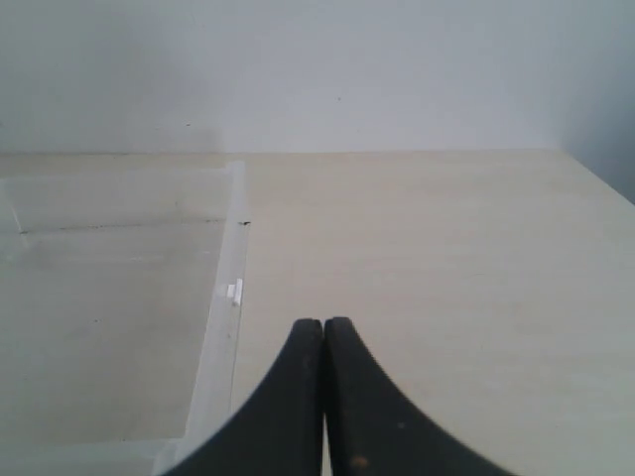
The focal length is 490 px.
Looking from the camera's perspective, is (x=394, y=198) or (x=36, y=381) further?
(x=394, y=198)

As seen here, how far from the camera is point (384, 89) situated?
2.098 ft

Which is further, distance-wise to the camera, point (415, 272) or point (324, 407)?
point (415, 272)

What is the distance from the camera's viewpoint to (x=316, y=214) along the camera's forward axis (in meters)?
0.541

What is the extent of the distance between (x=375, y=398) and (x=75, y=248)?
1.537ft

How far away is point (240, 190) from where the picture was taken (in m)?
0.503

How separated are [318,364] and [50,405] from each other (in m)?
0.307

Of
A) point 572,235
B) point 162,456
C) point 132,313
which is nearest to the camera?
point 162,456

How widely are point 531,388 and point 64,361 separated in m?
0.332

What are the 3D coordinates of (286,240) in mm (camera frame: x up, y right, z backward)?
(-22, -30, -497)

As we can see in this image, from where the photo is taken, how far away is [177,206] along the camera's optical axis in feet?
1.672

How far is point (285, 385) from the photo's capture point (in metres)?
0.086

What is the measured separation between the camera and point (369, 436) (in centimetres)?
7.0

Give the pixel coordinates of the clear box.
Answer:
[219,328]

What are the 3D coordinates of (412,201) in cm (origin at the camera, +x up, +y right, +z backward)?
(2.0, 11.2, -56.8)

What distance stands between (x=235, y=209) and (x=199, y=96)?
9.25 inches

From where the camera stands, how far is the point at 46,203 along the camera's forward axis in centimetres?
48.8

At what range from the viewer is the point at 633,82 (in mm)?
648
